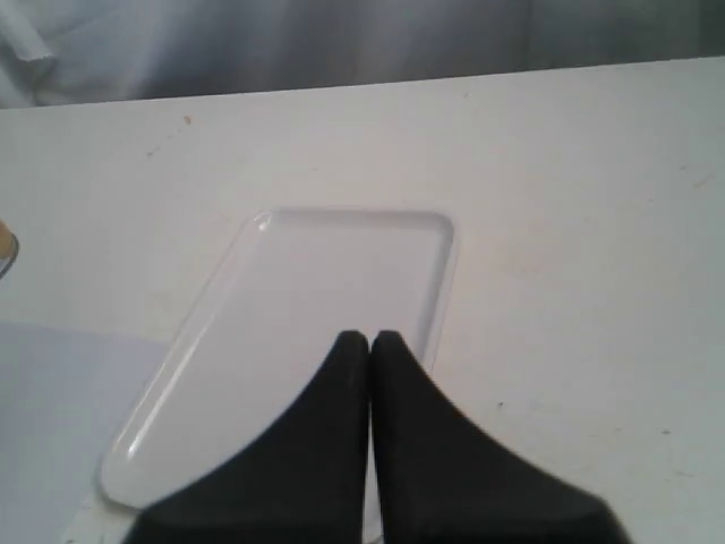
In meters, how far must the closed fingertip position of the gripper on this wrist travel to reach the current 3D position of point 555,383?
0.255

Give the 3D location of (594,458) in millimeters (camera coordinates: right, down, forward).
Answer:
(126, 114, 306)

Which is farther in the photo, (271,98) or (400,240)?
(271,98)

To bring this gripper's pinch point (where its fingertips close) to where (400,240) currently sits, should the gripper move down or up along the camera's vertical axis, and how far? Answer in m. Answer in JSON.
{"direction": "up", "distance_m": 0.040}

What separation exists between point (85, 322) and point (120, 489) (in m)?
0.164

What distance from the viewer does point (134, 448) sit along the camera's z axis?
14.35 inches

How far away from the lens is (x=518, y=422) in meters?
0.329

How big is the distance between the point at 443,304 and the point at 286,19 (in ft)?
1.716

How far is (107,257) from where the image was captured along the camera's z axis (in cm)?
51.9

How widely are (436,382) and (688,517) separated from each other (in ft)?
0.480

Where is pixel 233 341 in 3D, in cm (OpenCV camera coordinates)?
(-9.5, 6.9, 41.3)

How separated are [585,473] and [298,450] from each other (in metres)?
0.280

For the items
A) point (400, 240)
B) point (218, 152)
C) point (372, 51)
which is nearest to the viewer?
point (400, 240)

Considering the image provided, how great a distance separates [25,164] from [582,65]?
0.691m

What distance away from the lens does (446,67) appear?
0.736 m

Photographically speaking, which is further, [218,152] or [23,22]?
[23,22]

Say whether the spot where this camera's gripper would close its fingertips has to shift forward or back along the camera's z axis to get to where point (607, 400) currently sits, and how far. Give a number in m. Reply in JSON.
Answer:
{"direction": "forward", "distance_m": 0.208}

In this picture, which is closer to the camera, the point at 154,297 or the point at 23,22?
the point at 154,297

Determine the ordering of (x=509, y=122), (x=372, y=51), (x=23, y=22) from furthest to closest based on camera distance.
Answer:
(x=23, y=22)
(x=372, y=51)
(x=509, y=122)

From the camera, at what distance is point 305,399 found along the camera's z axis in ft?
0.286

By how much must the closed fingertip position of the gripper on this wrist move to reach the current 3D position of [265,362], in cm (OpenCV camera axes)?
(-6.9, 4.6, 27.3)

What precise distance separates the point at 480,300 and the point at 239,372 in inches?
6.98

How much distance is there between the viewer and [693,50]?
676 mm

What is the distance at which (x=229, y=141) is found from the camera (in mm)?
632

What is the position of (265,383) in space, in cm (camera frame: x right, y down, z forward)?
(-6.5, 9.2, 38.0)

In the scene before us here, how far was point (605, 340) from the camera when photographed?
35.7 centimetres

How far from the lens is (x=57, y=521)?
338 millimetres
